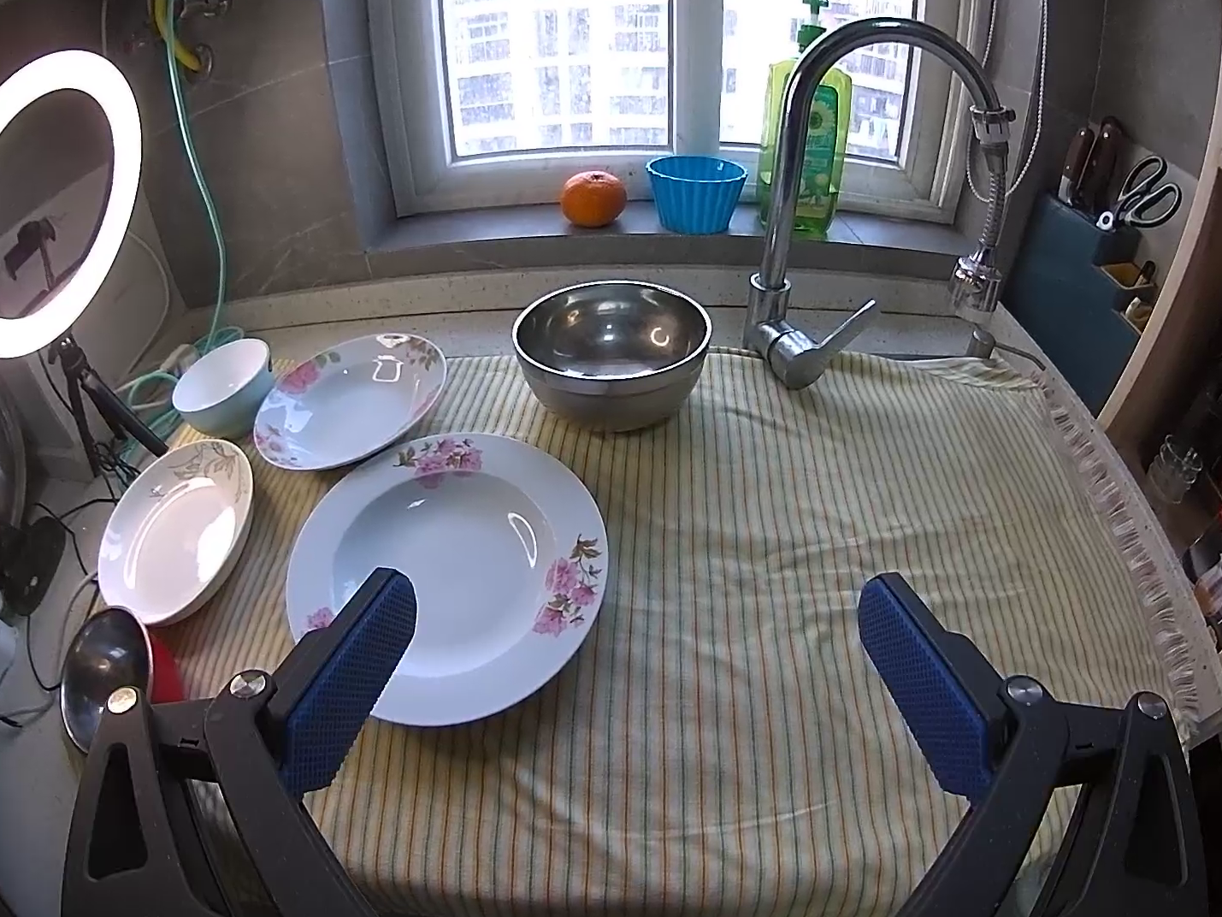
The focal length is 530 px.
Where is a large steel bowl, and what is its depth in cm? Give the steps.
Location: (611, 350)
Opposite edges: (512, 330), (700, 373)
Span in pixels = sqrt((700 - 512)^2 + (373 - 330)^2) = 193 px
Physical span: about 14.5 cm
Distance from the camera = focal length * physical span / span in pixels = 530 * 14.5 / 193 = 39.8 cm
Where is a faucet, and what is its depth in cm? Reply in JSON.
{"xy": [779, 219], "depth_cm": 39.1}
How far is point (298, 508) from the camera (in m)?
0.337
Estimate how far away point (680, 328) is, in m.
0.408
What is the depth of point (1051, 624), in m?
0.262
